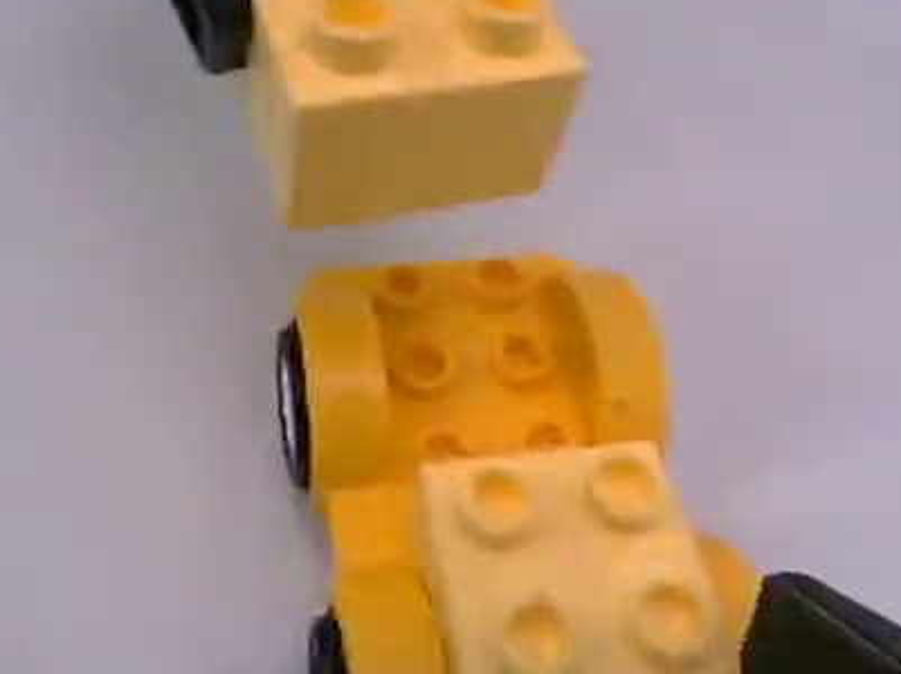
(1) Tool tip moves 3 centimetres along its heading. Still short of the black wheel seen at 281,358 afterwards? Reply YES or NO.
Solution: YES.
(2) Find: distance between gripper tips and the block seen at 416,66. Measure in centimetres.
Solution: Something like 6.0 centimetres.
